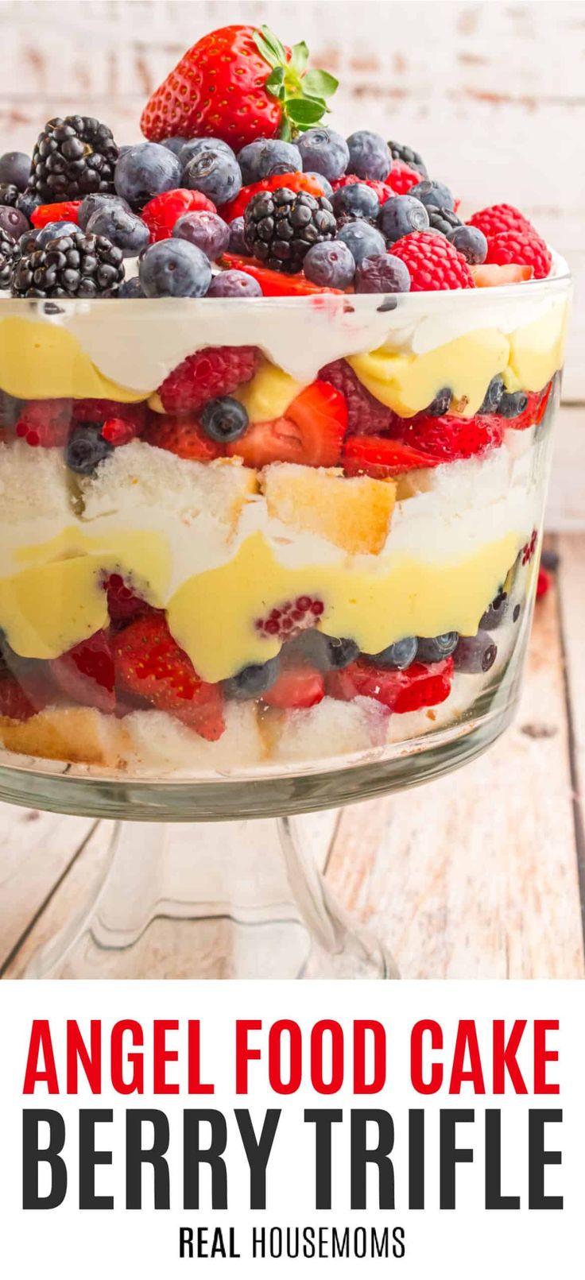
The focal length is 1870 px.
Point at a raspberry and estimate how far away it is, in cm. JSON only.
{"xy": [207, 377], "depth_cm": 41.5}
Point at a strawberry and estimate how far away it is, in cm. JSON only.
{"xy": [238, 90], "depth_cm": 51.4}
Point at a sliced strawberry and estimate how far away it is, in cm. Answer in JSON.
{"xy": [167, 676], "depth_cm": 43.9}
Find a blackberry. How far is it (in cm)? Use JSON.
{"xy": [71, 269], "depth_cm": 42.1}
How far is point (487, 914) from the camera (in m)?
0.595
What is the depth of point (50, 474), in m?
0.432
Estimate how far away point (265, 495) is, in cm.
42.5
